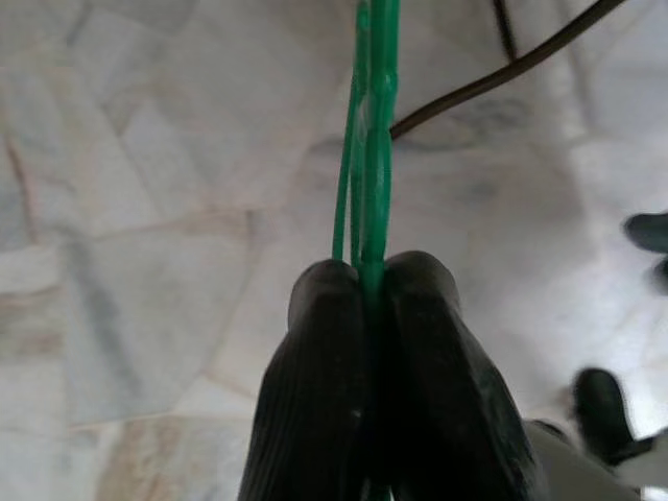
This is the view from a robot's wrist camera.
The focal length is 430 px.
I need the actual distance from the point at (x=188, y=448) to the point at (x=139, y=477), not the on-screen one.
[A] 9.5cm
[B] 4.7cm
A

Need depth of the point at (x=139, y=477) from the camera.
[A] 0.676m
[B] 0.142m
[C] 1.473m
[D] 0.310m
A

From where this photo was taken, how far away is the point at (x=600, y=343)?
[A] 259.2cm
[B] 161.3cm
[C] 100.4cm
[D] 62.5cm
D

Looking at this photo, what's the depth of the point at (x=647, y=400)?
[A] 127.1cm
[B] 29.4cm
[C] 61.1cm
C

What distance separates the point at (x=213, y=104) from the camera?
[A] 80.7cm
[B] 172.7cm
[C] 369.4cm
A

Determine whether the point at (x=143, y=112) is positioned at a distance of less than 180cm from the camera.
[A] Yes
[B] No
A

